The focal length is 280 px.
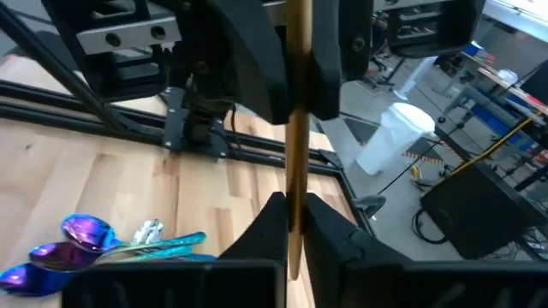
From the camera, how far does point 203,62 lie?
11.7 centimetres

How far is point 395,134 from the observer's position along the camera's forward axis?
7.169ft

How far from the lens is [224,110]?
51.3cm

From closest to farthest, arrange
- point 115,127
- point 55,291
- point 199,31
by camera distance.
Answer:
point 199,31 < point 55,291 < point 115,127

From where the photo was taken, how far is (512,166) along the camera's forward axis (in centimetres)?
323.8

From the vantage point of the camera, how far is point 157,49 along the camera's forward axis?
0.14 m

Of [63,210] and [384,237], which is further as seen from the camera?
[384,237]

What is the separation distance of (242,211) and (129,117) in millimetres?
285

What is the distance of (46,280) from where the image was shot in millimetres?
302

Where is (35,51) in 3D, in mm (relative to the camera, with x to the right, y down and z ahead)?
(-329, -145, 383)

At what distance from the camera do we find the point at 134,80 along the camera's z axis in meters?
0.14

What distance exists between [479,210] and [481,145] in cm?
270.0

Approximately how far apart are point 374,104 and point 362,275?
4.21m

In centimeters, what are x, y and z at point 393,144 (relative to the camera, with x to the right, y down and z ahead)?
(96.9, -9.3, 221.9)

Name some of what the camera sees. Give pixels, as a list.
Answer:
- handle (294,265)

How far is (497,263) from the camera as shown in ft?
0.12

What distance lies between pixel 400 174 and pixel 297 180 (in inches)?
114.20

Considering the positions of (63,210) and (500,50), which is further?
(500,50)
